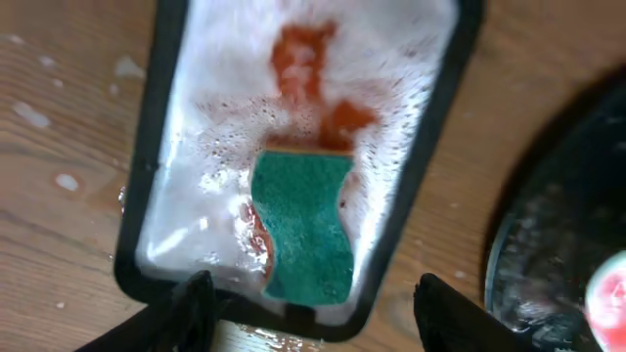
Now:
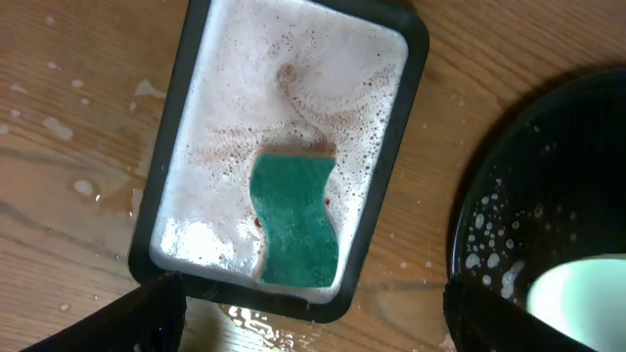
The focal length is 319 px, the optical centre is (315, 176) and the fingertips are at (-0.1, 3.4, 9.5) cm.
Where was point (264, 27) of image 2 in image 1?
out of view
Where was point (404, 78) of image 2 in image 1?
[449, 52]
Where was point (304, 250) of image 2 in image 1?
[314, 263]
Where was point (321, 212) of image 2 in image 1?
[334, 219]
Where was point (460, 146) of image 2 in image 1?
[510, 141]
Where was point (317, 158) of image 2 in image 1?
[331, 157]
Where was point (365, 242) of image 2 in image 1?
[386, 253]
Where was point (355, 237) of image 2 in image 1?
[376, 244]
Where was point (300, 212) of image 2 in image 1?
[309, 220]
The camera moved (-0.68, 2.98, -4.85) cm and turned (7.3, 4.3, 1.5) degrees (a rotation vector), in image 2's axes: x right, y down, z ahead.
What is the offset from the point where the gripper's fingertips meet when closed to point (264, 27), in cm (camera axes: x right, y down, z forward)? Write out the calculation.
In image 1: out of view, so can't triangulate
Depth by eye ≈ 26.3 cm
Right of the camera = (x − centre x) × depth ÷ focal length = (264 − 315) × 26.3 ÷ 319 = -4.2 cm
Down from the camera = (y − centre y) × depth ÷ focal length = (27 − 176) × 26.3 ÷ 319 = -12.3 cm
From the fingertips = (right, down, depth) − fingertips = (-4.2, -12.3, 26.3) − (-0.1, 3.4, 9.5) = (-4.1, -15.7, 16.8) cm
If I closed now, would that point be between the fingertips? no
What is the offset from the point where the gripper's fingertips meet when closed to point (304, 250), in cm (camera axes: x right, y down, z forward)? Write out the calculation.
In image 1: (314, 263)
Lens distortion: small
With the camera's turn undone = (314, 263) rotated by (-7.3, -4.3, -1.5) degrees = (292, 309)
Shift in y = 309 − 250 = 59 px
Pixels from centre = 309 − 176 = 133 px
Depth = (focal length × move down − pixels from centre × move ahead) ÷ shift = (319 × 2.98 − 133 × (-4.85)) ÷ 59 = (950.62 − (-645.05)) ÷ 59 = 1595.67 ÷ 59 = 27.0 cm
Right of the camera = (x − centre x) × depth ÷ focal length = (304 − 315) × 27.0 ÷ 319 = -0.9 cm
Down from the camera = (y − centre y) × depth ÷ focal length = (250 − 176) × 27.0 ÷ 319 = 6.3 cm
From the fingertips = (right, down, depth) − fingertips = (-0.9, 6.3, 27.0) − (-0.1, 3.4, 9.5) = (-0.8, 2.9, 17.5) cm
If I closed now, would that point be between the fingertips? no
